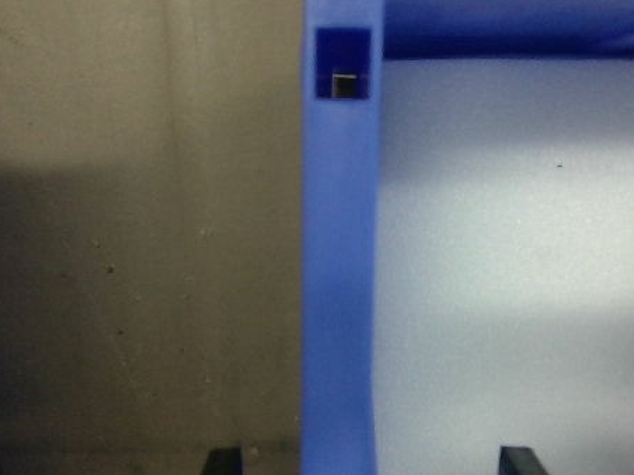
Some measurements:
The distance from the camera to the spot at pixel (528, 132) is 204 mm.
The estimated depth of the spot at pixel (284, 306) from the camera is 243 mm.
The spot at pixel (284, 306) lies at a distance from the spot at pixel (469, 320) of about 69 mm.
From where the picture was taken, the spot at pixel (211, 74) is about 228 mm away.
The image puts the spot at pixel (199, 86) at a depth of 229 mm.
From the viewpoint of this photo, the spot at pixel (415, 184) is 205 mm away.
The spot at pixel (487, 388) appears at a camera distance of 220 mm.
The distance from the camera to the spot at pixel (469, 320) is 214 mm.
